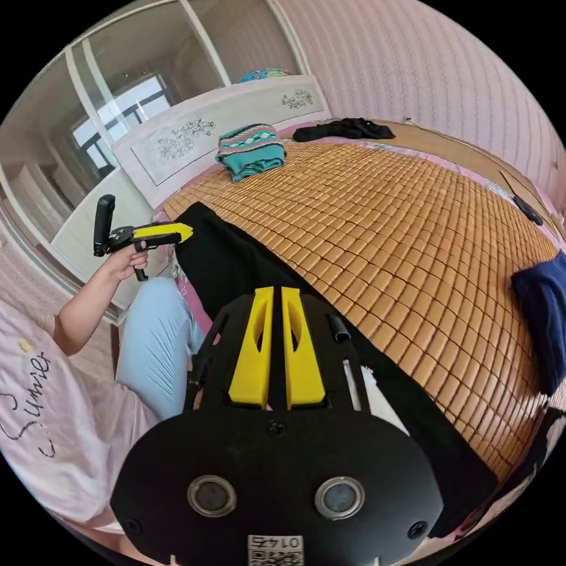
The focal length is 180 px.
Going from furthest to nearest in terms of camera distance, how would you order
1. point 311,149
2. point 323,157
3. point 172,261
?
point 311,149, point 323,157, point 172,261

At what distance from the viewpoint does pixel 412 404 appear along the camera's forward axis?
0.516 feet

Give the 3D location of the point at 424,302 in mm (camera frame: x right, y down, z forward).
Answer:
(223, 28, 230)

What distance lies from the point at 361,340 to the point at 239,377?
20.7cm

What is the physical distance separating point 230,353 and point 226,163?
0.857 metres

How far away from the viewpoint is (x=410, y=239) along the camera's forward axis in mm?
312

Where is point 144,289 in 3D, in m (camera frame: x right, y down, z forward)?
(-0.385, 0.015, 0.411)

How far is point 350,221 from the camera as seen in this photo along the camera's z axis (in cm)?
38.8

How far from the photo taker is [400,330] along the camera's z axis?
220 millimetres

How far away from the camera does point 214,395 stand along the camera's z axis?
55 mm

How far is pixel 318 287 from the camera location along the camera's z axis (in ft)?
0.996

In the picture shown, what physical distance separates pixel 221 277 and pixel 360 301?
0.272 meters

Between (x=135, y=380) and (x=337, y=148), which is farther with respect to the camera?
(x=337, y=148)

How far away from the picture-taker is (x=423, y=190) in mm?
396

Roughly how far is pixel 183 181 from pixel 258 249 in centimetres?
114.6

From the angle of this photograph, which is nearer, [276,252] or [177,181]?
[276,252]

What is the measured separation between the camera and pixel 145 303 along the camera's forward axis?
0.392 meters

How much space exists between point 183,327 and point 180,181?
1.126m

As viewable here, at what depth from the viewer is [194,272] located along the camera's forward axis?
1.298 ft

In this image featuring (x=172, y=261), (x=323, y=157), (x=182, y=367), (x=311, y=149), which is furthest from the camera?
(x=311, y=149)

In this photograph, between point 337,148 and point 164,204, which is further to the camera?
point 164,204

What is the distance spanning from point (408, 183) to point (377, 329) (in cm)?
49.4

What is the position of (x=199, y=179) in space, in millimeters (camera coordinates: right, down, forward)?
(-548, -693, 1002)
